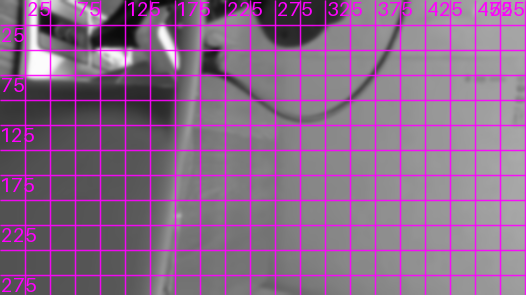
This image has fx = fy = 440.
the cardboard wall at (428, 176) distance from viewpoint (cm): 108.0
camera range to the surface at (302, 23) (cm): 34.6
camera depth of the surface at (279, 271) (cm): 118.2
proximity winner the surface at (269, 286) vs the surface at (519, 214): surface at (519, 214)
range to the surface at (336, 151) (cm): 115.5
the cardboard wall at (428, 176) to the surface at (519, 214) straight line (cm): 19.0
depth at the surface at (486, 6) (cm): 105.8
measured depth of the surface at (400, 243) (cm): 108.9
